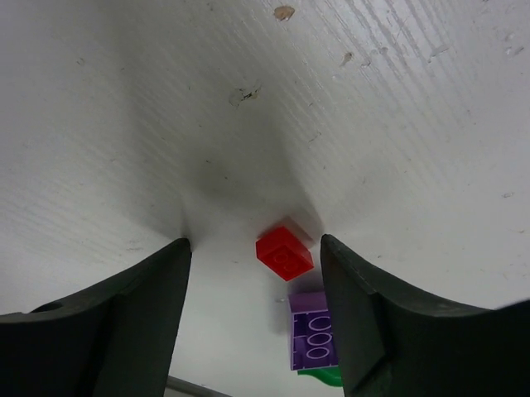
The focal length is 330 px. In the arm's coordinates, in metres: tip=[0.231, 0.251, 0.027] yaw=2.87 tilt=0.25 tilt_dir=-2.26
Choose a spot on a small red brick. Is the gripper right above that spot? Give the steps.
Small red brick: pixel (283, 253)
Where the gripper would land: (255, 243)
Error right in the picture ≈ 0.012 m
Error up in the picture ≈ 0.000 m
Picture right, in the arm's axes = (cos(yaw), sin(yaw)) = (cos(2.87), sin(2.87)) = (-0.963, 0.268)
Picture up, in the arm's axes = (-sin(yaw), cos(yaw)) = (-0.268, -0.963)
Move = error right · picture right + error up · picture up = 0.012 · (-0.963, 0.268) + 0.000 · (-0.268, -0.963) = (-0.012, 0.003) m
New position = tip + move = (0.231, 0.251) + (-0.012, 0.003) = (0.219, 0.254) m
Distance to move = √((-0.012)² + 0.003²) = 0.012 m
Lined up (within 0.02 m)? 0.012 < 0.02, so yes
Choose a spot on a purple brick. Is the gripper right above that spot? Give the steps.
Purple brick: pixel (313, 339)
Where the gripper would land: (255, 243)
Error right in the picture ≈ 0.028 m
Error up in the picture ≈ -0.061 m
Picture right, in the arm's axes = (cos(yaw), sin(yaw)) = (cos(2.87), sin(2.87)) = (-0.963, 0.268)
Picture up, in the arm's axes = (-sin(yaw), cos(yaw)) = (-0.268, -0.963)
Move = error right · picture right + error up · picture up = 0.028 · (-0.963, 0.268) + (-0.061) · (-0.268, -0.963) = (-0.011, 0.066) m
New position = tip + move = (0.231, 0.251) + (-0.011, 0.066) = (0.220, 0.317) m
Distance to move = √((-0.011)² + 0.066²) = 0.067 m
Lined up (within 0.02 m)? 0.067 ≥ 0.02, so no
